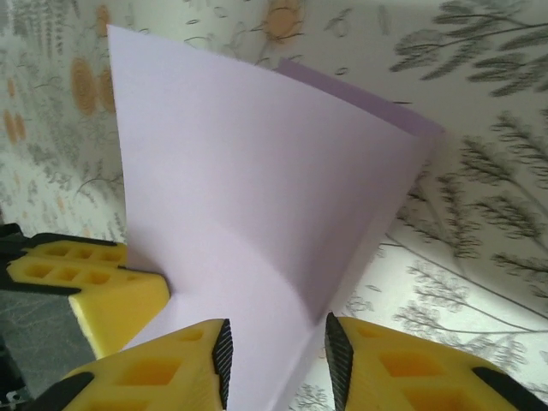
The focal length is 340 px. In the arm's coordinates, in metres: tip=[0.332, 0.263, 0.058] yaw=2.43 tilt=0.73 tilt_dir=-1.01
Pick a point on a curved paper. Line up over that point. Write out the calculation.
Curved paper: at (258, 197)
Where the gripper would land: (356, 276)
Offset right in the picture ≈ -0.039 m
Offset up in the picture ≈ 0.028 m
Picture right, in the arm's axes = (cos(yaw), sin(yaw)) = (cos(2.43), sin(2.43)) = (-0.757, 0.653)
Picture up, in the arm's axes = (-sin(yaw), cos(yaw)) = (-0.653, -0.757)
Move = offset right × picture right + offset up × picture up = -0.039 × (-0.757, 0.653) + 0.028 × (-0.653, -0.757) = (0.011, -0.047) m
New position = tip + move = (0.332, 0.263) + (0.011, -0.047) = (0.343, 0.216) m
Distance to move = √(0.011² + (-0.047)²) = 0.048 m
Lined up already (within 0.02 m)? 0.048 ≥ 0.02, so no
